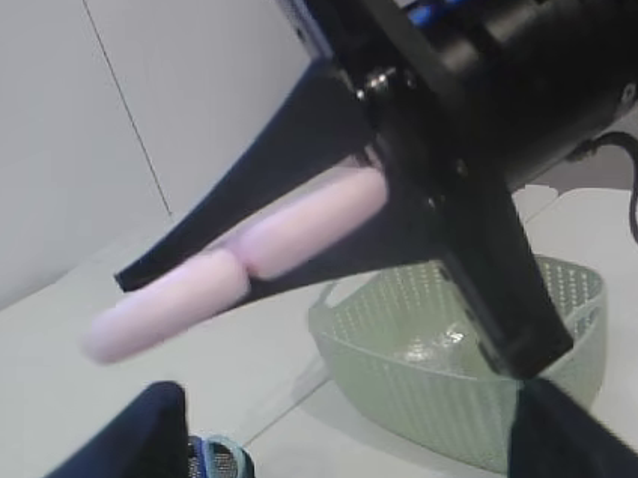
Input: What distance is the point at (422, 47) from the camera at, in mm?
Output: 164mm
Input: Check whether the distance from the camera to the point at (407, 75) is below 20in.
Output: yes
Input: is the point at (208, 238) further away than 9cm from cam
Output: yes
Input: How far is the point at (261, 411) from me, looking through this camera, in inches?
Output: 25.4in
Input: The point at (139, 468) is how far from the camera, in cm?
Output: 9.5cm
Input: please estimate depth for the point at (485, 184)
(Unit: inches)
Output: 6.6in
